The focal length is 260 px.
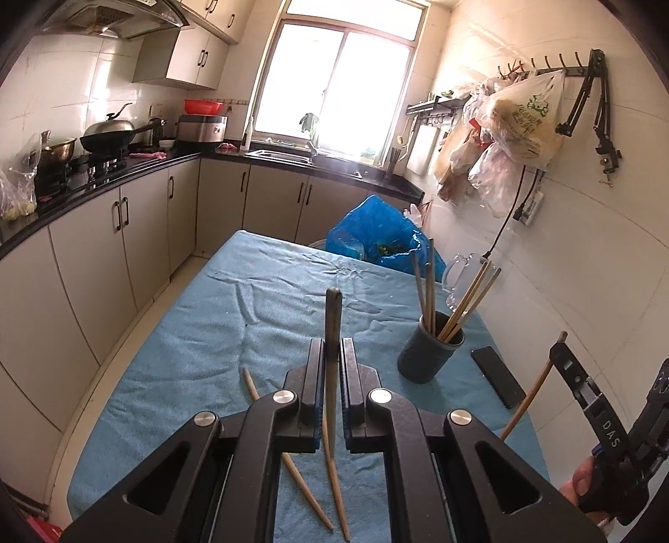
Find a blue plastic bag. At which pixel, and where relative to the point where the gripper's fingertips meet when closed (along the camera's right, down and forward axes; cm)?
(376, 233), offset (16.8, -20.7, 81.9)

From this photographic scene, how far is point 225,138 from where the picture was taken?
1.76 metres

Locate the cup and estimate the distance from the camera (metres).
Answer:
[430, 348], 0.353 metres

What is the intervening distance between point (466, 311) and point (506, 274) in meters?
0.46

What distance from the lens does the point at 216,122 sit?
127.1 centimetres

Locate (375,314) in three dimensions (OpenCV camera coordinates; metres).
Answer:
(0.089, 0.073, 0.523)

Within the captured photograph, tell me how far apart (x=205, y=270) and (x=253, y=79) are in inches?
75.45

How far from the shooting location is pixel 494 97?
1.562 feet

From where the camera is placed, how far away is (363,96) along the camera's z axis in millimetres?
1681

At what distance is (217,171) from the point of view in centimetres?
141.6

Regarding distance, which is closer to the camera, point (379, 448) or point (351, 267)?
point (379, 448)

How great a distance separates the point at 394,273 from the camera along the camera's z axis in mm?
702

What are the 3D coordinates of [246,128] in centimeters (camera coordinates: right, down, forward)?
(-64.1, -113.4, 160.6)

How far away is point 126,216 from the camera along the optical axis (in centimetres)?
82.1

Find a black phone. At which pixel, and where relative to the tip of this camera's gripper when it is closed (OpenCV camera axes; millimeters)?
(497, 376), offset (348, 169, 300)

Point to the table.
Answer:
(208, 334)

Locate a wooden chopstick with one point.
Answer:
(333, 317)

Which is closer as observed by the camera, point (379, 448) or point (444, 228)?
point (379, 448)

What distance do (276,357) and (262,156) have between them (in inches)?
58.04

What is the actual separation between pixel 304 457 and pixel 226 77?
7.767 ft

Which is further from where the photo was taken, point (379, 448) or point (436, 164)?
point (436, 164)

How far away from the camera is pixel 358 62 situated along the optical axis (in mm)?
1518
